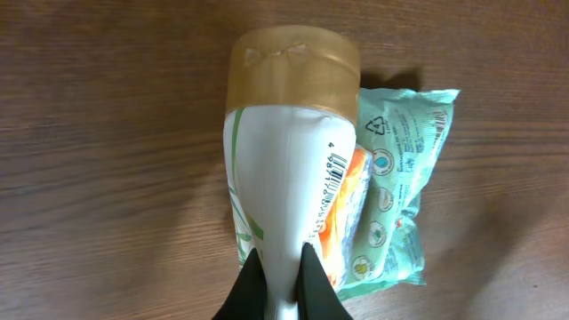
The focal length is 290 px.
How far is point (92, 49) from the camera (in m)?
0.127
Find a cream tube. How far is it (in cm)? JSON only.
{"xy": [289, 132], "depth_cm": 8.4}
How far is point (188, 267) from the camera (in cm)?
16.4
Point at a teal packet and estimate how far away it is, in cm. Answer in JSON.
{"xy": [405, 116], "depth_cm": 15.8}
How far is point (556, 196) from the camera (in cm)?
27.3
